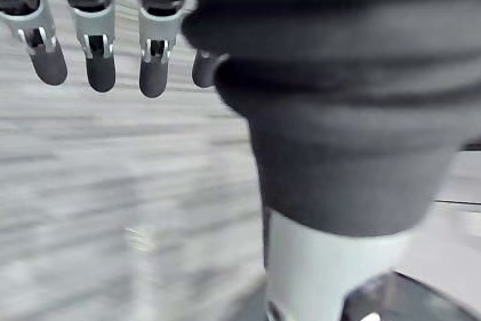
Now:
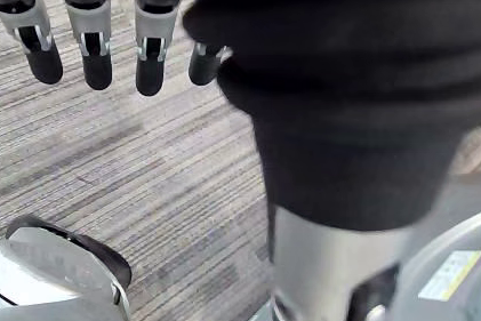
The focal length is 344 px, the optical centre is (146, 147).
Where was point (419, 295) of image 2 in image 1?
hidden
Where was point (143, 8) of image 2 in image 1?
on the gripper
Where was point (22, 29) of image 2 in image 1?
on the gripper
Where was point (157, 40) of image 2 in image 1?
on the gripper
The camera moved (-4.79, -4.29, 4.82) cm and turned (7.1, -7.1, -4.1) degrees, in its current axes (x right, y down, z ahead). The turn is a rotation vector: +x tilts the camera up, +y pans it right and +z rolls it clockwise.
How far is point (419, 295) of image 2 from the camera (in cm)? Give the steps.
Same point in image 1: hidden, so can't triangulate
Depth by eye ≈ 39.3 cm
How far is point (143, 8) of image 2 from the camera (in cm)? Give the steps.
Same point in image 1: it moves with the camera, so can't triangulate
Depth by eye ≈ 15.4 cm
